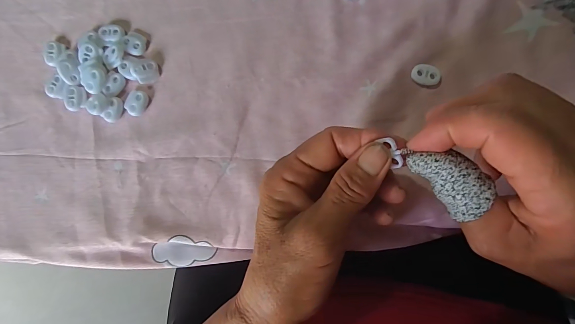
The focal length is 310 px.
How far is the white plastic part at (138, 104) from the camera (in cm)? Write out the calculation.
Opposite edges: (136, 90), (136, 116)
Physical size: about 2.3 cm
Apparent size = 116 - 90 = 26 px
Depth = focal length * physical size / apparent size = 310 * 2.3 / 26 = 27.4 cm
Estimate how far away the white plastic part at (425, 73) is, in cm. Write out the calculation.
Opposite edges: (410, 75), (441, 75)
Physical size: about 2.5 cm
Apparent size = 441 - 410 = 31 px
Depth = focal length * physical size / apparent size = 310 * 2.5 / 31 = 25.0 cm
